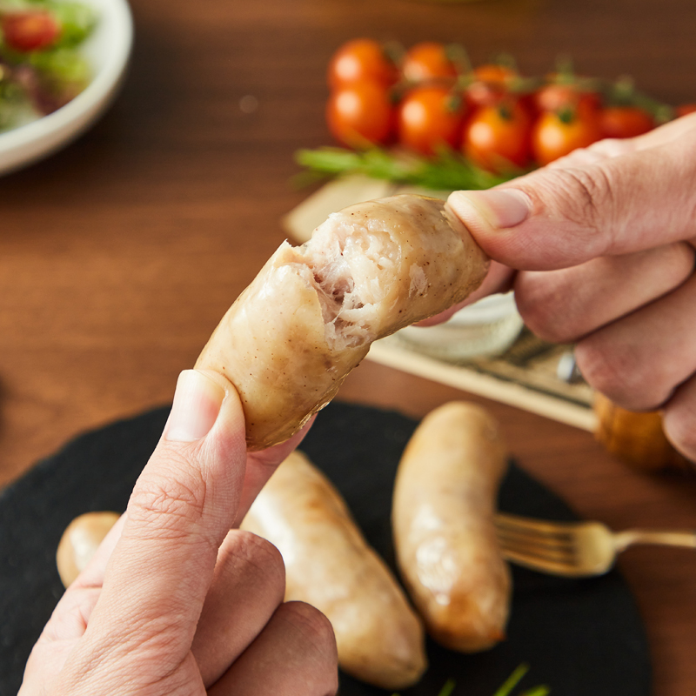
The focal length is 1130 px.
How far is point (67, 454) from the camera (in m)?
0.41
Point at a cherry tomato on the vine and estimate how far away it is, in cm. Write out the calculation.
Pixel: (498, 137)
Opposite edges: (477, 163), (523, 106)
Size in the image = sqrt((523 - 477)**2 + (163 - 106)**2) = 73 px
True size ~ 3.4 cm
Distance from the camera = focal length * true size / size in the image = 1130 * 3.4 / 73 = 52.6 cm
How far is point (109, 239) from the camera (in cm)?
49.4
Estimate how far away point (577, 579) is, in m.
0.38
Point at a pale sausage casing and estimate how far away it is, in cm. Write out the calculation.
Pixel: (337, 304)
Opposite edges: (235, 385), (454, 216)
Size in the image = sqrt((454 - 235)**2 + (385 - 216)**2) = 277 px
True size ~ 6.9 cm
Distance from the camera = focal length * true size / size in the image = 1130 * 6.9 / 277 = 28.1 cm
